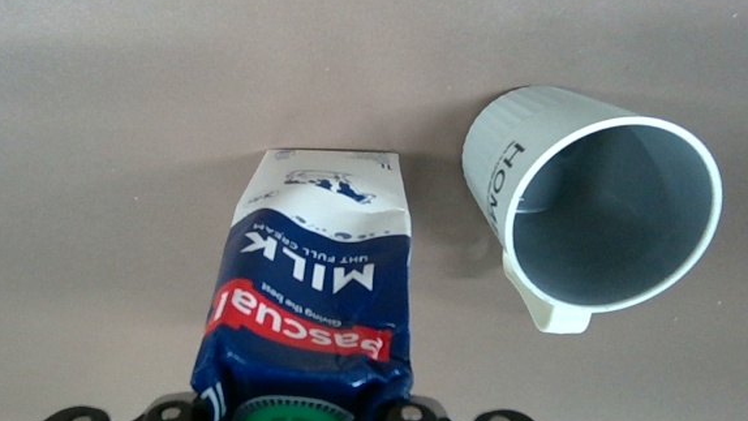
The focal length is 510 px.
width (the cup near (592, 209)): 7.8 centimetres
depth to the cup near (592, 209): 26.4 centimetres
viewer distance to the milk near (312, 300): 14.3 centimetres
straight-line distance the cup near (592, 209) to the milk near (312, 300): 18.8 centimetres
